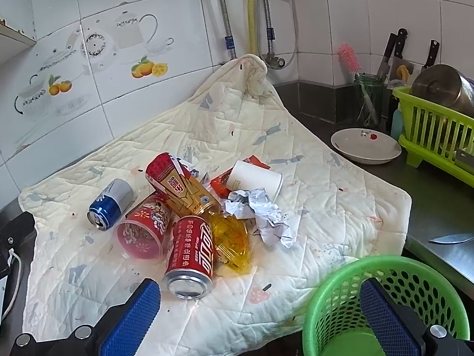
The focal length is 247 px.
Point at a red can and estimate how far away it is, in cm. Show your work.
Location: (192, 253)
Edge pixels: (170, 254), (213, 262)
Size in the image = sqrt((213 - 170)^2 + (262 - 254)^2) = 44 px
Actual size ≈ 5.7 cm
Distance = focal length * actual size / size in the image = 247 * 5.7 / 44 = 32.0 cm
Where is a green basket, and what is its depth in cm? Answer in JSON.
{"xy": [343, 299], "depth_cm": 40.0}
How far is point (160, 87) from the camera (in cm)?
56.6
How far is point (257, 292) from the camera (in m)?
0.32
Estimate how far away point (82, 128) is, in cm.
49.0
